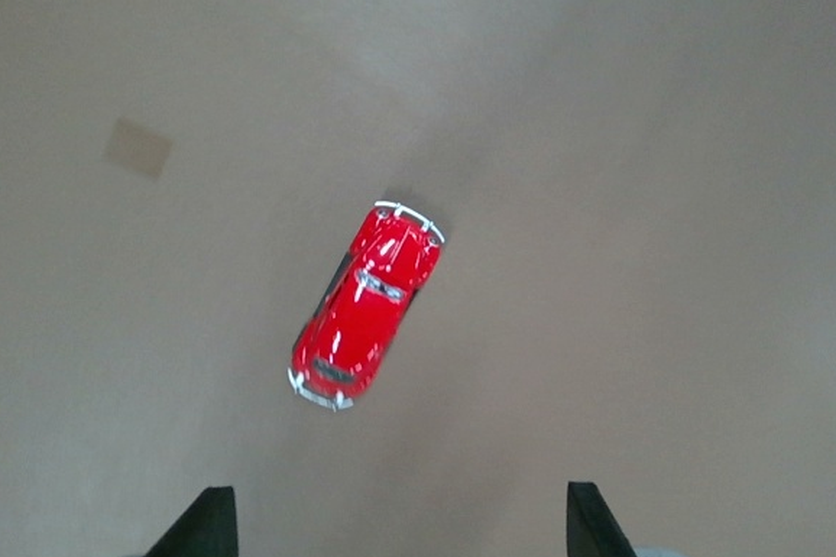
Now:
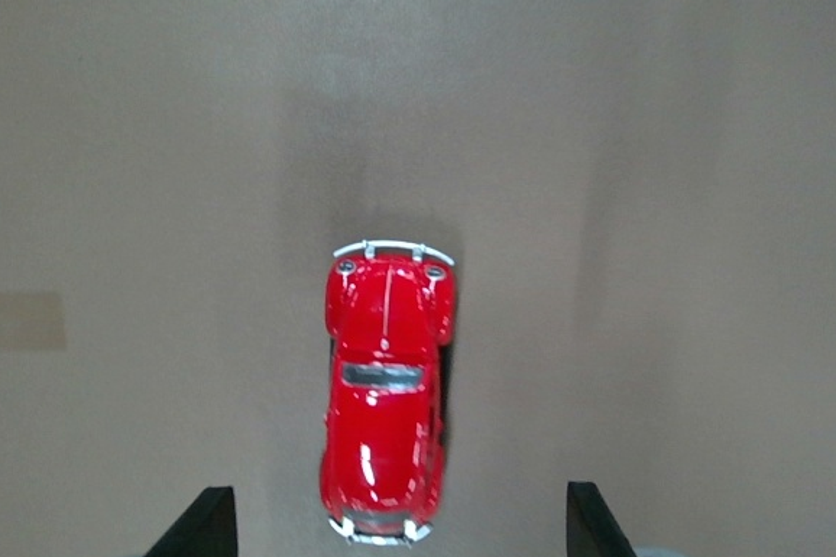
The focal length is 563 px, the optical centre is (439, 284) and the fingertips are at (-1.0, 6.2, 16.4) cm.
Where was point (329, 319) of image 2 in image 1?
[356, 240]
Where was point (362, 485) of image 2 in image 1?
[327, 349]
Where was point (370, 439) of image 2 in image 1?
[346, 325]
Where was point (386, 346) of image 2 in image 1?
[389, 270]
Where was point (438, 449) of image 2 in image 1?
[388, 348]
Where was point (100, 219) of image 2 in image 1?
[225, 108]
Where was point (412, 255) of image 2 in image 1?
[422, 225]
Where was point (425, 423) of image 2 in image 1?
[392, 326]
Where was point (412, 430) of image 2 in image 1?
[376, 331]
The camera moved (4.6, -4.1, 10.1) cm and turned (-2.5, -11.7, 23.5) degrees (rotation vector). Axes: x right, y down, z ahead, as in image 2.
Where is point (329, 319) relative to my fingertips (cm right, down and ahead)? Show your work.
Match in image 1: (356, 240)
Lens distortion: small
Without the rotation = (356, 240) rotated by (2.5, 11.7, -23.5) degrees = (453, 230)
Parallax in x = 453 - 329 = 124 px
Pixels from centre = 453 - 439 = 14 px
Depth = (focal length * move right - pixels from centre * move ahead) / parallax = (563 * 4.6 - 14 * 10.1) / 124 = (2589.8 - 141.4) / 124 = 2448.4 / 124 = 19.7 cm
Right of the camera = (x - centre x) * depth / focal length = (329 - 439) * 19.7 / 563 = -3.8 cm
Down from the camera = (y - centre y) * depth / focal length = (319 - 284) * 19.7 / 563 = 1.2 cm
From the fingertips = (right, down, depth) - fingertips = (-3.8, 1.2, 19.7) - (-1.0, 6.2, 16.4) = (-2.8, -5.0, 3.3) cm
Between the fingers? no
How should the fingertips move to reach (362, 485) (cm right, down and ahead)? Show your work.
Match in image 1: (327, 349)
Lens distortion: small
Without the rotation = (327, 349) rotated by (2.5, 11.7, -23.5) degrees = (470, 339)
Parallax in y = 339 - 485 = -146 px
Pixels from centre = 339 - 284 = 55 px
Depth = (focal length * move down - pixels from centre * move ahead) / parallax = (563 * (-4.1) - 55 * 10.1) / (-146) = (-2308.3 - 555.5) / (-146) = -2863.8 / (-146) = 19.6 cm
Right of the camera = (x - centre x) * depth / focal length = (362 - 439) * 19.6 / 563 = -2.7 cm
Down from the camera = (y - centre y) * depth / focal length = (485 - 284) * 19.6 / 563 = 7.0 cm
From the fingertips = (right, down, depth) - fingertips = (-2.7, 7.0, 19.6) - (-1.0, 6.2, 16.4) = (-1.7, 0.8, 3.2) cm
Between the fingers? no
